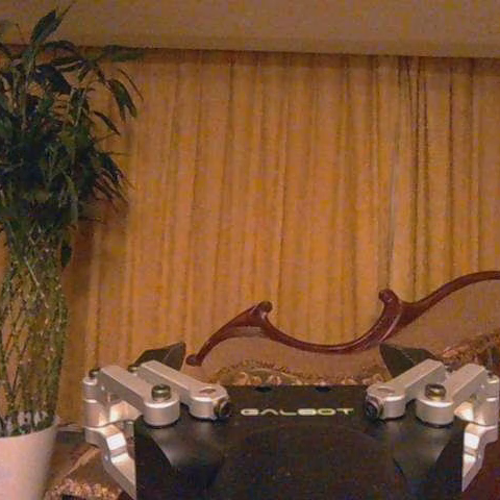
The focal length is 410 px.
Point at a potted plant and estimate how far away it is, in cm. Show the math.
Position in the image: (28, 151)
Edges: (33, 29), (36, 434)
Size in pixels = sqrt((36 - 33)**2 + (434 - 29)**2) = 405 px
Actual size ~ 170.7 cm
Depth = focal length * actual size / size in pixels = 410 * 170.7 / 405 = 172.8 cm
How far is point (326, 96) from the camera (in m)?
2.43
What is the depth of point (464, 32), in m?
2.09
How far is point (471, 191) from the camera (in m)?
2.39
